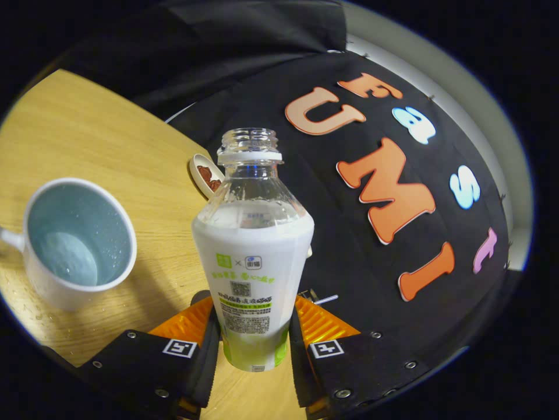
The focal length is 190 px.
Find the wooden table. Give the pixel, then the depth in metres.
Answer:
(112,134), 0.227 metres

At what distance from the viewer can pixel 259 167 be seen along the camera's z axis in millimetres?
88

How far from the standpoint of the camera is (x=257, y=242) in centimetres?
7.2

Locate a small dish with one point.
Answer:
[206, 174]

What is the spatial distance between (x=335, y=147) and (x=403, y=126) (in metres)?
0.398

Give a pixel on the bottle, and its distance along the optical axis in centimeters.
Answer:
(251, 262), 7.5 centimeters

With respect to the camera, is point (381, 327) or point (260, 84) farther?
point (260, 84)

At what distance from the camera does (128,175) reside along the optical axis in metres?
0.240

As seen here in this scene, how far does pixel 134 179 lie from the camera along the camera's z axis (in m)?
0.250

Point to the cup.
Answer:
[74, 242]

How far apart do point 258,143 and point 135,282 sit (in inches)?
8.03

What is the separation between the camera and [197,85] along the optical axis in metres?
0.676

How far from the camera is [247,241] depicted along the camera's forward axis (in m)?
0.072

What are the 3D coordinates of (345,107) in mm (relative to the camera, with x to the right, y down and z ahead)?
(305, -513, 691)

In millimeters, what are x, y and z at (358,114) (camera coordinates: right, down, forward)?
(355, -468, 676)

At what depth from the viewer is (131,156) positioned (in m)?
0.269

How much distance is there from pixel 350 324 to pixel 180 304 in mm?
634

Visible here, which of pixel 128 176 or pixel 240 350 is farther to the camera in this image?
pixel 128 176

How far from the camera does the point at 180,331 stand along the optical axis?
3.04 inches

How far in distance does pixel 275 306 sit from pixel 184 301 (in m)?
0.179

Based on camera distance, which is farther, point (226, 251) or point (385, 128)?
point (385, 128)
